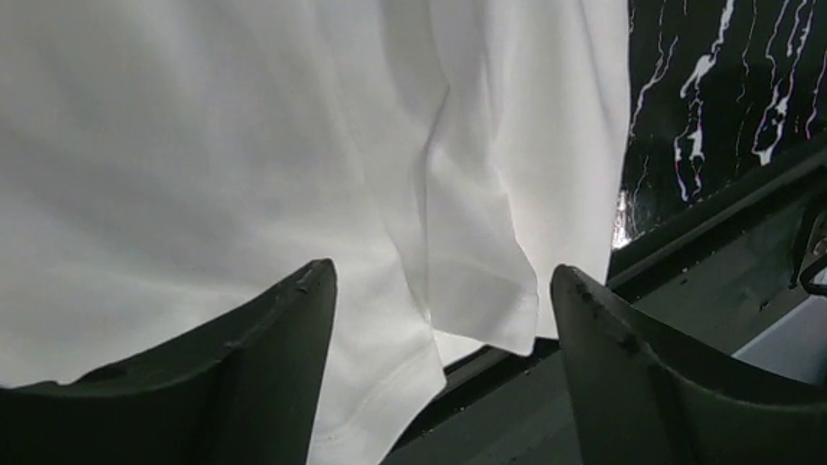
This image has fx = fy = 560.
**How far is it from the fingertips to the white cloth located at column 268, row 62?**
Approx. 0.072 m

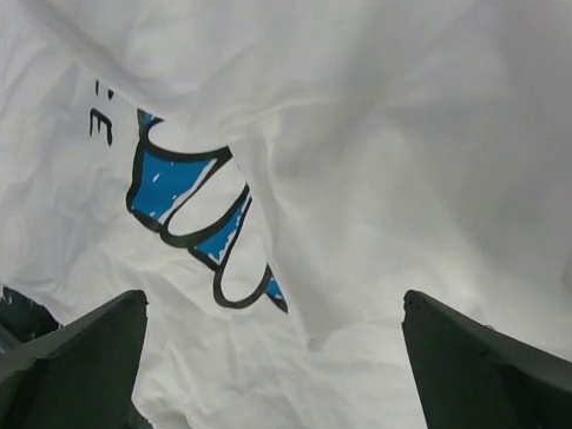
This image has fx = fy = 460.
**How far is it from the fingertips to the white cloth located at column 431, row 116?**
Approx. 0.124 m

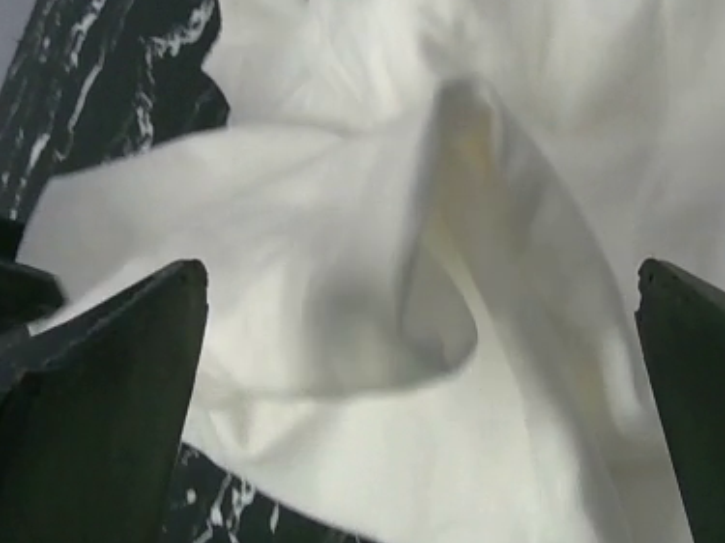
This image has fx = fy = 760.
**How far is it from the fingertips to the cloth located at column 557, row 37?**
Approx. 0.107 m

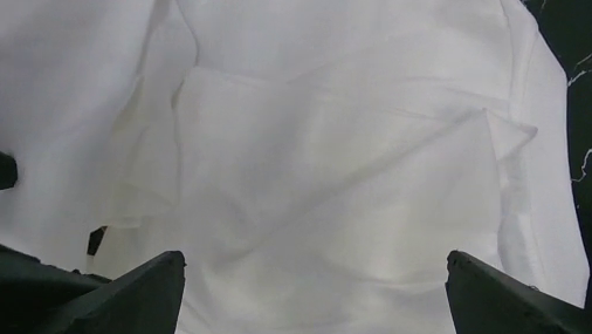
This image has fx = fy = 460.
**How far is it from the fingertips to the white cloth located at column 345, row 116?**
Approx. 0.125 m

